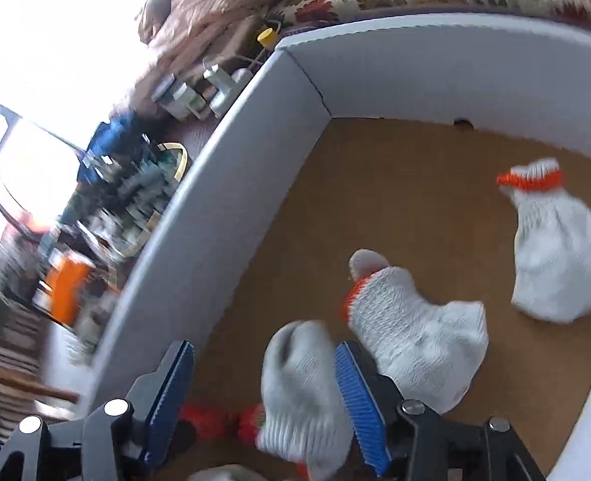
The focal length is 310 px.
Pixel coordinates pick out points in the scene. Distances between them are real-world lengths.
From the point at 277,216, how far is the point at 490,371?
21.9cm

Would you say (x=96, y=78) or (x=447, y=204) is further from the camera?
(x=96, y=78)

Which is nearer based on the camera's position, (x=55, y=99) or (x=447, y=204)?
(x=447, y=204)

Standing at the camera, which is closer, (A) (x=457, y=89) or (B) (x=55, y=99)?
(A) (x=457, y=89)

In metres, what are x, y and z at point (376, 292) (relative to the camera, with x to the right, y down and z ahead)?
(0.044, 0.027, 0.162)

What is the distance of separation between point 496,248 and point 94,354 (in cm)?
61.8

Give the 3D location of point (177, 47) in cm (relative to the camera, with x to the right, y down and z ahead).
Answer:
(-33.5, -59.6, 75.8)

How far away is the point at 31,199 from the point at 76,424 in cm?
289.2

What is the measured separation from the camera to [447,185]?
211 millimetres

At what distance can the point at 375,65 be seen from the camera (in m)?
0.217

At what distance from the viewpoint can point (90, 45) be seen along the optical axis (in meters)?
1.961

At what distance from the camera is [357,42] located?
0.204 m

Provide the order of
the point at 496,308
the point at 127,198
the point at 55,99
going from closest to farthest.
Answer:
the point at 496,308 → the point at 127,198 → the point at 55,99

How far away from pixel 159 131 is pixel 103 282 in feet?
1.600

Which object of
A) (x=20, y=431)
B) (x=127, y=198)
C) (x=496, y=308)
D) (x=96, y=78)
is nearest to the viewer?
(x=20, y=431)

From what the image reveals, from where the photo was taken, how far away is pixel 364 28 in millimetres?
189

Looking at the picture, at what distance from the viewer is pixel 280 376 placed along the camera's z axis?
0.157m

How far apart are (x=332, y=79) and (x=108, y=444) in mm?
297

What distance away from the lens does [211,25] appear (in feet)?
2.488

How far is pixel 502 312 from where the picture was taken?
0.506 feet

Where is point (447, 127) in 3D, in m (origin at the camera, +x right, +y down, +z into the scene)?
(0.131, -0.098, 0.230)

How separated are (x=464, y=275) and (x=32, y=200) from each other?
294.5 centimetres

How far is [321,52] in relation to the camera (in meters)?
0.231
